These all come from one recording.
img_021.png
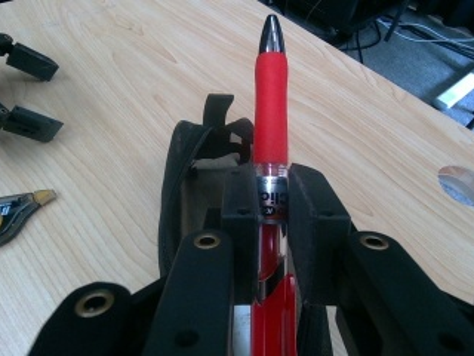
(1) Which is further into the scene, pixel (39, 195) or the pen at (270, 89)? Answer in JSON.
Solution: {"value": "pixel (39, 195)"}
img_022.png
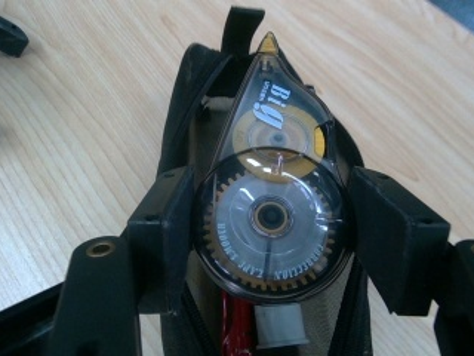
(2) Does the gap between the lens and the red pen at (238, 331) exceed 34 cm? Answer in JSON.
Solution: {"value": false}
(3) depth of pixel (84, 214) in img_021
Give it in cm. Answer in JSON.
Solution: {"value_cm": 25.3}
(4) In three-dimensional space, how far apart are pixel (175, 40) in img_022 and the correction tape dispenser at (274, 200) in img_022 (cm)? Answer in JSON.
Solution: {"value_cm": 22.8}
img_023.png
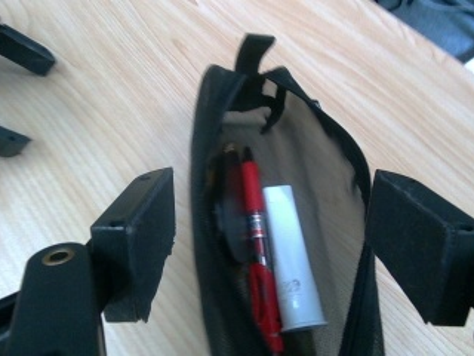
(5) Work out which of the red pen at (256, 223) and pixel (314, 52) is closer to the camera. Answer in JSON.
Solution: {"value": "red pen at (256, 223)"}
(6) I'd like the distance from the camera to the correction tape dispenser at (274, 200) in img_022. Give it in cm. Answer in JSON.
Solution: {"value_cm": 8.5}
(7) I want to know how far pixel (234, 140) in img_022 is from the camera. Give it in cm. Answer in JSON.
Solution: {"value_cm": 9.4}
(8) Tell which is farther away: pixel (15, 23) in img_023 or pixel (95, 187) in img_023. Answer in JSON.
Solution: {"value": "pixel (15, 23) in img_023"}
